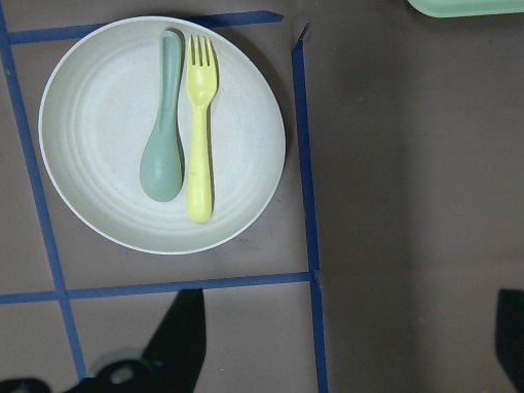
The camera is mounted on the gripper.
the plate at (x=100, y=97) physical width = 8.0 in
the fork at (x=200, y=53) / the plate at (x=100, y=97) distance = 3.9 in
